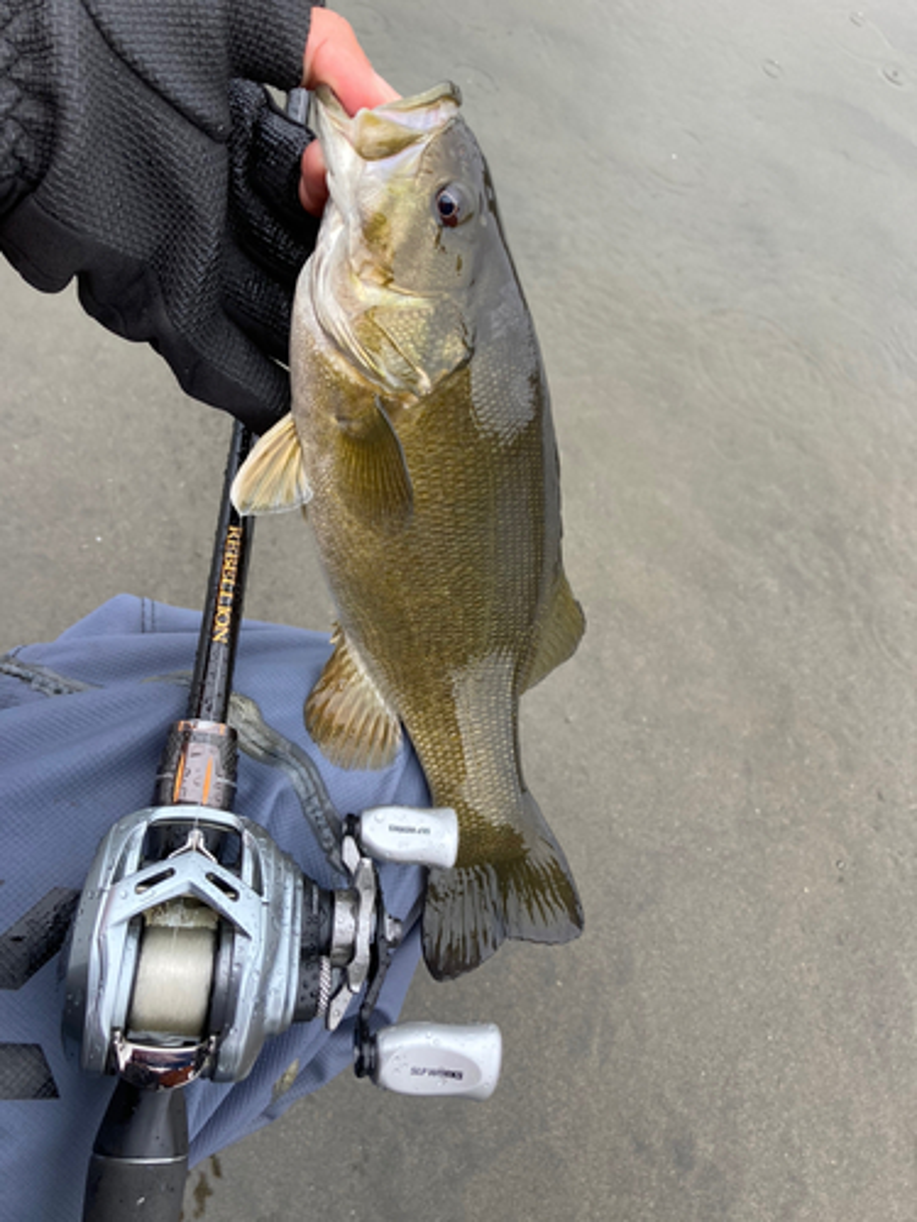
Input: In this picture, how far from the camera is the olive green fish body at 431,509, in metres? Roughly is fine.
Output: 0.33 m
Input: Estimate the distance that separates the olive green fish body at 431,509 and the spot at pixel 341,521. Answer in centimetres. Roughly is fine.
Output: 3 cm
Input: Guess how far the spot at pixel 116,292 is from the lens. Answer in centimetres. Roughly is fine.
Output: 31 cm
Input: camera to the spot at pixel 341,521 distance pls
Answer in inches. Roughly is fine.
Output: 13 in
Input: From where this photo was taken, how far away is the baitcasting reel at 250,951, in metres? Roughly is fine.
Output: 0.24 m
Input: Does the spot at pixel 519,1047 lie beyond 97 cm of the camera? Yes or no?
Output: no
